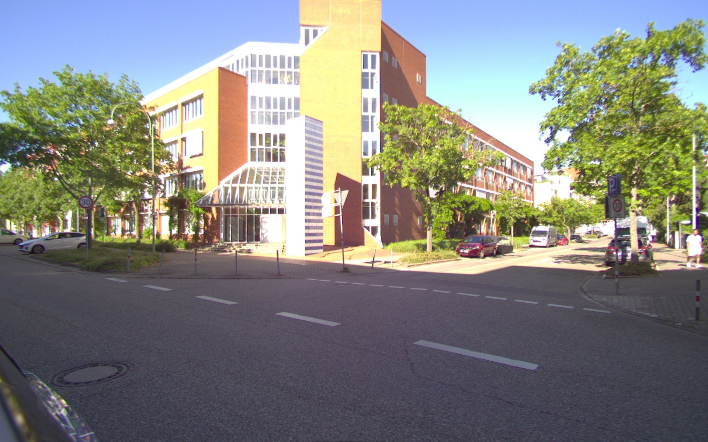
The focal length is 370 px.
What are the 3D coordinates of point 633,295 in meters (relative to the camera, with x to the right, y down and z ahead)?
(7.27, 1.89, 9.38)

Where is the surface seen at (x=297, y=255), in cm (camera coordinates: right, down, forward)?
(-314, 216, 2266)

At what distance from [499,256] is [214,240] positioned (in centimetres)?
2316

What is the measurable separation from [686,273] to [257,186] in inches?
1084

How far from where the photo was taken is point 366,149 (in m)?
31.5

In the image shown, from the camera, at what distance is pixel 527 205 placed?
35.4 meters

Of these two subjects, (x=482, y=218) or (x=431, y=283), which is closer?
(x=431, y=283)

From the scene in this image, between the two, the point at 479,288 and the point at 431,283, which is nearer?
the point at 479,288

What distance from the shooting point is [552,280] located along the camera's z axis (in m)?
13.0

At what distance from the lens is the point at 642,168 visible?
585 inches

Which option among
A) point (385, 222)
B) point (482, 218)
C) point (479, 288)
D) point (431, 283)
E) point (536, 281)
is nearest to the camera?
point (479, 288)

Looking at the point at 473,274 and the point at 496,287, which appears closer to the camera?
the point at 496,287

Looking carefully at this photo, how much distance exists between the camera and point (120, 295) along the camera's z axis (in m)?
9.30

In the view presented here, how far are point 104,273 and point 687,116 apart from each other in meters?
22.2

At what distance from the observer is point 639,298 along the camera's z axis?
9085 mm

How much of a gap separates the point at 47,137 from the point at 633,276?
1009 inches

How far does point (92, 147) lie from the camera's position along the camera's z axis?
24.1 meters

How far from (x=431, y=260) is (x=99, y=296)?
15.5m

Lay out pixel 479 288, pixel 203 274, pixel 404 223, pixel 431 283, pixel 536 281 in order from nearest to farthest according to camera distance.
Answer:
pixel 479 288 → pixel 431 283 → pixel 536 281 → pixel 203 274 → pixel 404 223

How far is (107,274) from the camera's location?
555 inches

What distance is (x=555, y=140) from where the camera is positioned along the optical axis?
14930 millimetres

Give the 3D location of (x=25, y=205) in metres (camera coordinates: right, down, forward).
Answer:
(-41.57, -1.79, 47.32)

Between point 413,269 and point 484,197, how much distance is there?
37675 mm
